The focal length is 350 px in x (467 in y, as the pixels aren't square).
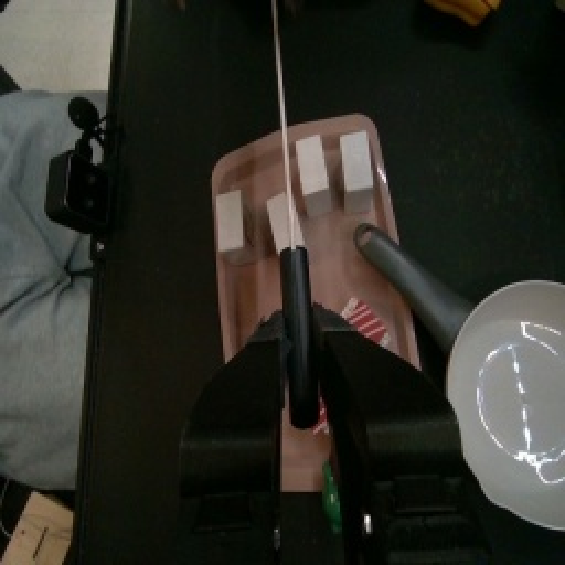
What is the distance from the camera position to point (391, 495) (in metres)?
0.070

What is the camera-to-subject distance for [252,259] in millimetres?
292

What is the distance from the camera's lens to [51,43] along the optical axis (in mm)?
1256

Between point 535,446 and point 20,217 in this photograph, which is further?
point 20,217

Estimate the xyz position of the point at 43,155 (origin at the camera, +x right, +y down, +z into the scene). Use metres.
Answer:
(-0.345, -0.134, 0.490)

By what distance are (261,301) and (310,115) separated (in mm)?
135

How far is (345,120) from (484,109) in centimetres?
11.7

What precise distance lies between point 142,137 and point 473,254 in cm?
31.4

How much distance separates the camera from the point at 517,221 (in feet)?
0.885

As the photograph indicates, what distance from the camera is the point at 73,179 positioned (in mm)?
301

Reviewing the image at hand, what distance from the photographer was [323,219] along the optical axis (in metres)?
0.291

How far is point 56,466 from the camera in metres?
0.463

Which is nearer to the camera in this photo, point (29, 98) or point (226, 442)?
point (226, 442)

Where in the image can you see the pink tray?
(237, 188)

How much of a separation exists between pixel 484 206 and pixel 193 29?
30.8 cm

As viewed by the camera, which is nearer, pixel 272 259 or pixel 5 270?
pixel 272 259

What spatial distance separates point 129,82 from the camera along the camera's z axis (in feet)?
1.185

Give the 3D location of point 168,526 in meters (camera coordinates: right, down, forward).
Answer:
(-0.092, 0.146, 0.272)
